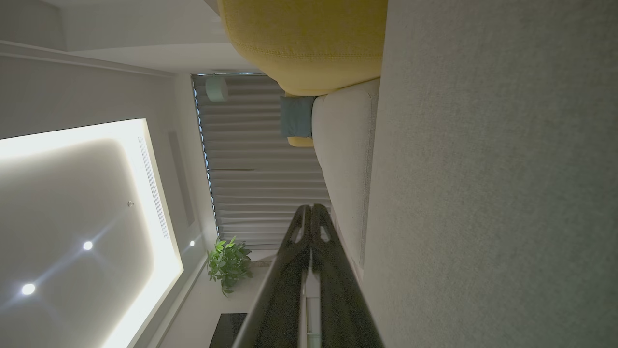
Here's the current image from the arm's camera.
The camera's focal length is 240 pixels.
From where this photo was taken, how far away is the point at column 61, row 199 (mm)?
~1887mm
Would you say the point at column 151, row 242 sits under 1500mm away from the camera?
no
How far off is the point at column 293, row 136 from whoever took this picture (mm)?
~2876mm
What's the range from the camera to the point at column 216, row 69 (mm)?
~3033mm
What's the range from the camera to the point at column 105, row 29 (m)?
~1.565m
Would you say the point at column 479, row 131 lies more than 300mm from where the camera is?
no
